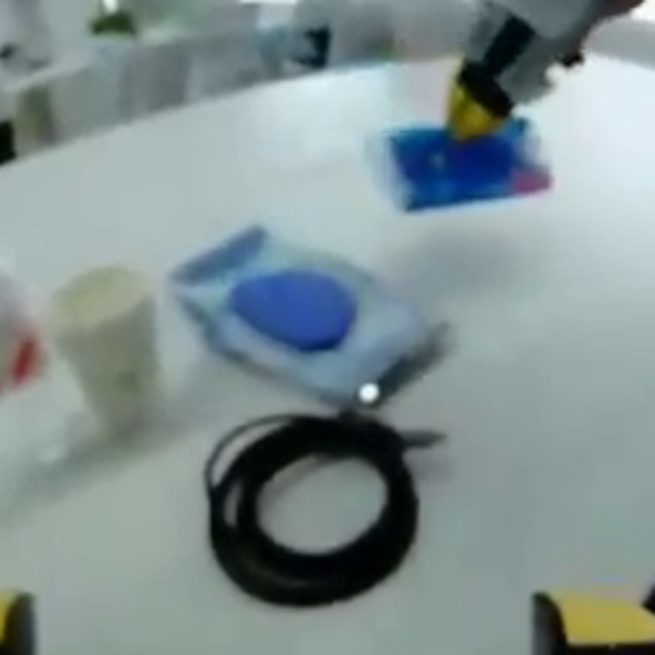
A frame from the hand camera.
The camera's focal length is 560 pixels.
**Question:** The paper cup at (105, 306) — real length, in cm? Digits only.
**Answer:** 10.1

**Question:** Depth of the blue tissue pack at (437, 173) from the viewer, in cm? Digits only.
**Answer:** 39.2

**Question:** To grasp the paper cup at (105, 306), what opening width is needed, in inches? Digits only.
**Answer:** 2.2

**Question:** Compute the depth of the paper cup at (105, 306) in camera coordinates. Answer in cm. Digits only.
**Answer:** 30.1

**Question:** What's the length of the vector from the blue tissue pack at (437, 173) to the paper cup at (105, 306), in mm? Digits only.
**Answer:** 262

